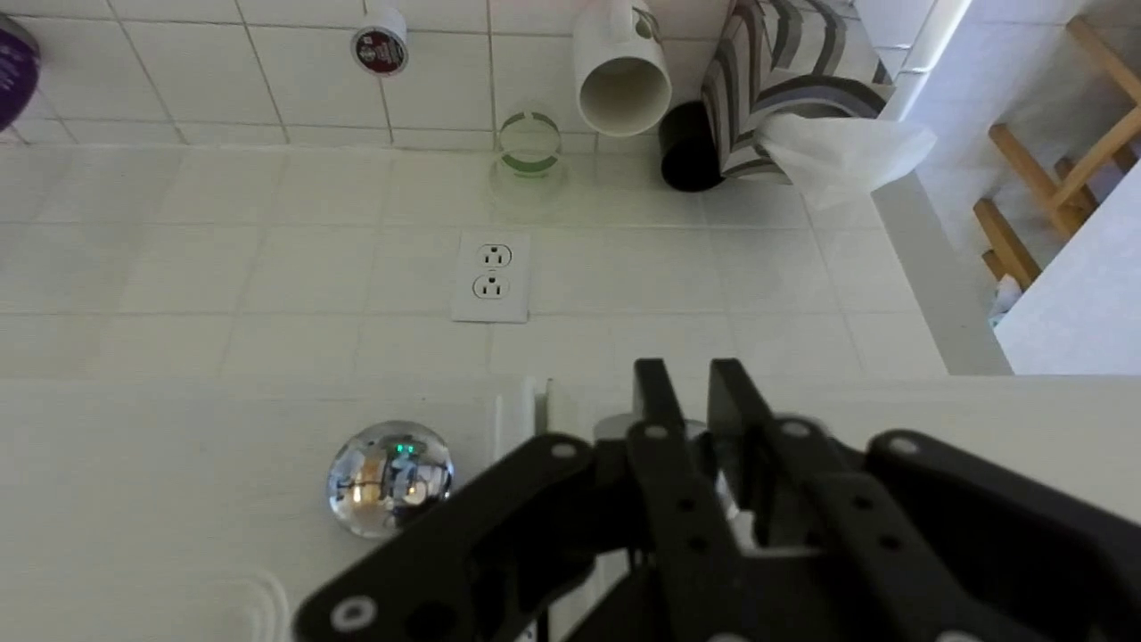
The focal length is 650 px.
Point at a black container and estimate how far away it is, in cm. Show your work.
Pixel: (691, 163)
Edge pixels: (675, 108), (696, 191)
Span in the image = sqrt((696 - 675)**2 + (191 - 108)**2) = 86 px
Actual span ~ 8.7 cm
Depth = focal length * actual span / span in the image = 650 * 8.7 / 86 = 65.8 cm
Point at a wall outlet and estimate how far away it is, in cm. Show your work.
Pixel: (493, 261)
Edge pixels: (455, 274), (528, 278)
Span in the image = sqrt((528 - 455)**2 + (278 - 274)**2) = 73 px
Actual span ~ 7.0 cm
Depth = focal length * actual span / span in the image = 650 * 7.0 / 73 = 62.3 cm
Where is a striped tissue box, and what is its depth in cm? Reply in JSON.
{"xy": [798, 65], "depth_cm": 51.4}
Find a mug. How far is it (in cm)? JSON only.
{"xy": [624, 87], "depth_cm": 59.2}
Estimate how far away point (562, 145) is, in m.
0.72
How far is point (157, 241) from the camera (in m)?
0.63
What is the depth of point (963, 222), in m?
2.21
